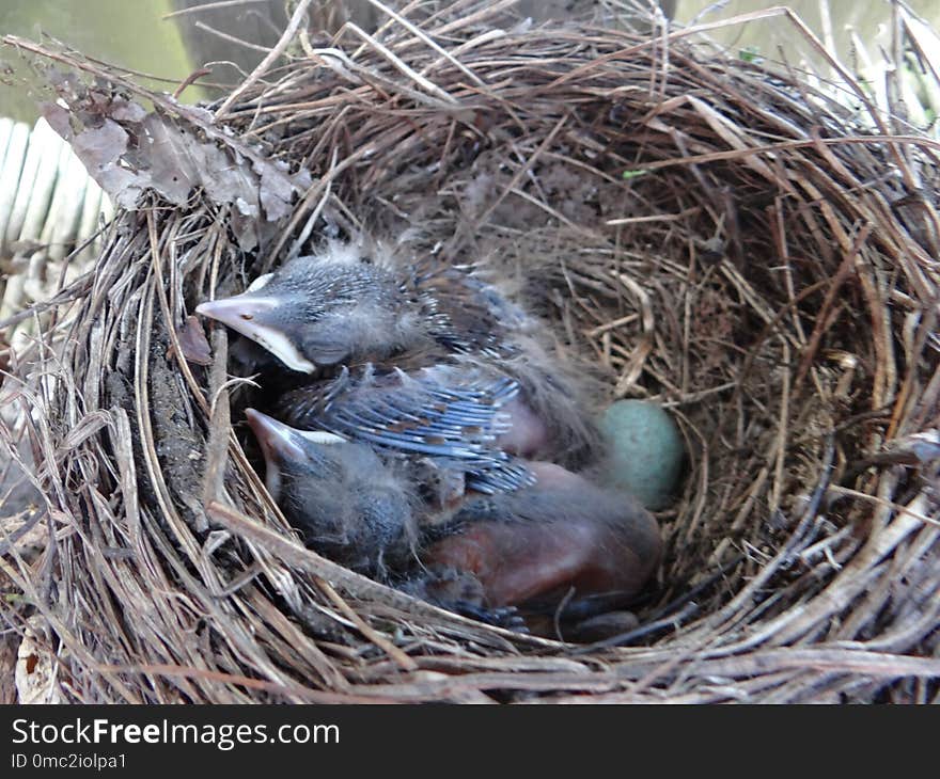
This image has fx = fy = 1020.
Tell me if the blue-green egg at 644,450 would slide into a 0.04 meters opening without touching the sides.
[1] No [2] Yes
2

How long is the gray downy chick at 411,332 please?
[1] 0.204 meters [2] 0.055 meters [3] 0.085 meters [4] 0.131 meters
3

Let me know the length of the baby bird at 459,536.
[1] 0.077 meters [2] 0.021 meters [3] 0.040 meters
1

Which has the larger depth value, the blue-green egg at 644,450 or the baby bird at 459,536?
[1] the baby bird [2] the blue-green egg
2

